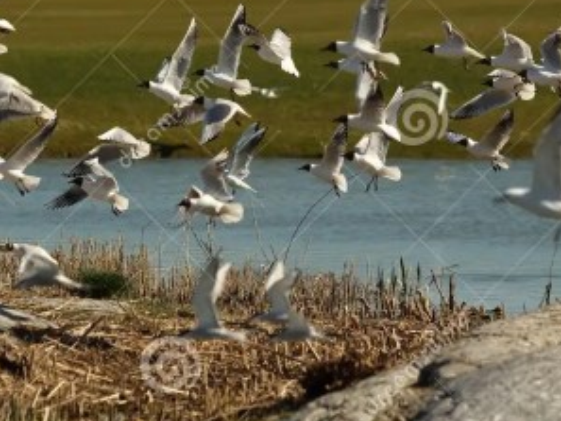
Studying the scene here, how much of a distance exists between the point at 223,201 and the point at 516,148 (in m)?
29.0

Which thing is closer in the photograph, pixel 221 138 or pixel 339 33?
pixel 221 138

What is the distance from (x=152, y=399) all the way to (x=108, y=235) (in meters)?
19.0

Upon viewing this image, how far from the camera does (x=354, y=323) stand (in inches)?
947

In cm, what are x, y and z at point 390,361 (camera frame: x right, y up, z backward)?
(97, -134, -2047)

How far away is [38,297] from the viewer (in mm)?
26471

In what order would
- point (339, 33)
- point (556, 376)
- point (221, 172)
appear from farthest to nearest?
point (339, 33), point (221, 172), point (556, 376)

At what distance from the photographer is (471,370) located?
18779 mm

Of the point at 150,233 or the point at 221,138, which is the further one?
the point at 221,138

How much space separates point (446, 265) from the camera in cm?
3785

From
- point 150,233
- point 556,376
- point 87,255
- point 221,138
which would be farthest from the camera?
point 221,138

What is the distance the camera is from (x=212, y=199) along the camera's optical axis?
2564 cm

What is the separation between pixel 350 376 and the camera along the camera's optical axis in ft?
65.2

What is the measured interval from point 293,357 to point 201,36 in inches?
1686

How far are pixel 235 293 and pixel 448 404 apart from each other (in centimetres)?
986

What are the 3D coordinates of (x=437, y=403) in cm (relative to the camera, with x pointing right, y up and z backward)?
(124, -153, -1825)

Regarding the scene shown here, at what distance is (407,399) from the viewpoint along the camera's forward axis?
1859 centimetres

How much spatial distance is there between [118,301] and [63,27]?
46808mm

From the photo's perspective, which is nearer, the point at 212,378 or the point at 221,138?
the point at 212,378

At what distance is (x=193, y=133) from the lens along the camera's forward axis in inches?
2159

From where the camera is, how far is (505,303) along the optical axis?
1266 inches

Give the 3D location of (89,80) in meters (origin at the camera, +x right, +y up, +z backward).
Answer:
(-4.97, 3.39, -60.24)

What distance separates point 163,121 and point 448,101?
29.6m
